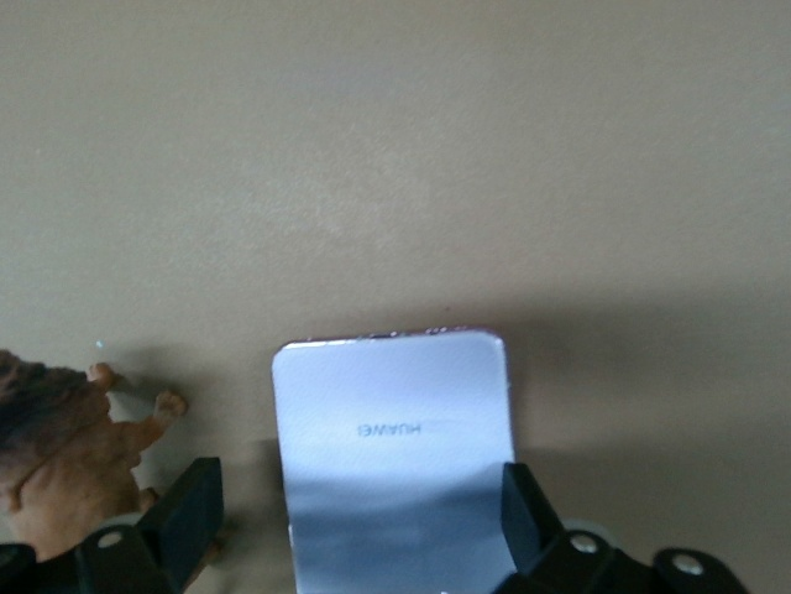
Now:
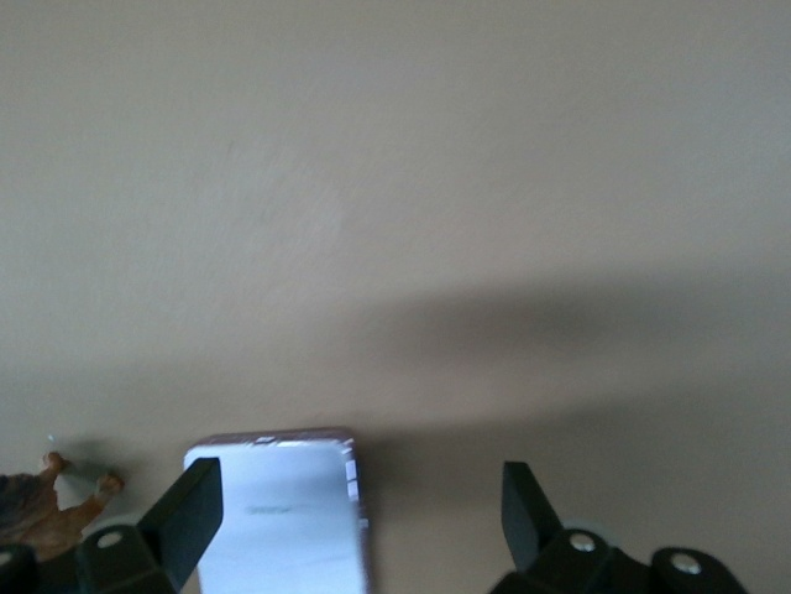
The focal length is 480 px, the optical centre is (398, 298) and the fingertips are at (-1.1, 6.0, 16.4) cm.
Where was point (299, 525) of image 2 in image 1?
[435, 449]
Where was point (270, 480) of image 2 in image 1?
[393, 387]
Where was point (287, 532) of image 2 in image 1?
[417, 459]
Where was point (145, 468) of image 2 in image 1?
[215, 383]
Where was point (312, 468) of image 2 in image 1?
[453, 368]
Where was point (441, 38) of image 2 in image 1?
out of view
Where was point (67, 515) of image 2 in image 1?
[121, 429]
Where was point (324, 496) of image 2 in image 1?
[472, 407]
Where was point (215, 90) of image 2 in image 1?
out of view
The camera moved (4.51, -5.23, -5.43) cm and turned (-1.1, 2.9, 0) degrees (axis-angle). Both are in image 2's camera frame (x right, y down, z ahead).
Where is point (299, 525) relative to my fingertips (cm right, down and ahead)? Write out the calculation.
Same point in image 1: (435, 449)
Lens distortion: small
Without the rotation = (435, 449) rotated by (1.1, -2.9, 0) degrees = (410, 439)
Disparity in x = 410 - 299 = 111 px
Pixels from centre = 410 - 398 = 12 px
Depth = (focal length × move right - pixels from centre × move ahead) / disparity = (480 × 4.51 - 12 × (-5.43)) / 111 = (2164.8 - (-65.16)) / 111 = 2229.96 / 111 = 20.1 cm
Right of the camera = (x - centre x) × depth / focal length = (299 - 398) × 20.1 / 480 = -4.1 cm
Down from the camera = (y - centre y) × depth / focal length = (525 - 298) × 20.1 / 480 = 9.5 cm
Offset = (right, down, depth) - fingertips = (-4.1, 9.5, 20.1) - (-1.1, 6.0, 16.4) = (-3.0, 3.5, 3.7) cm
Between the fingers? no
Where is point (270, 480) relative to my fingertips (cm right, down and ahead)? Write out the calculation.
Same point in image 1: (393, 387)
Lens distortion: small
Without the rotation = (393, 387) rotated by (1.1, -2.9, 0) degrees = (369, 378)
Disparity in y = 378 - 480 = -102 px
Pixels from centre = 378 - 298 = 80 px
Depth = (focal length × move down - pixels from centre × move ahead) / disparity = (480 × (-5.23) - 80 × (-5.43)) / (-102) = (-2510.4 - (-434.4)) / (-102) = -2076 / (-102) = 20.4 cm
Right of the camera = (x - centre x) × depth / focal length = (270 - 398) × 20.4 / 480 = -5.4 cm
Down from the camera = (y - centre y) × depth / focal length = (480 - 298) × 20.4 / 480 = 7.7 cm
Offset = (right, down, depth) - fingertips = (-5.4, 7.7, 20.4) - (-1.1, 6.0, 16.4) = (-4.3, 1.7, 4.0) cm
Between the fingers? no
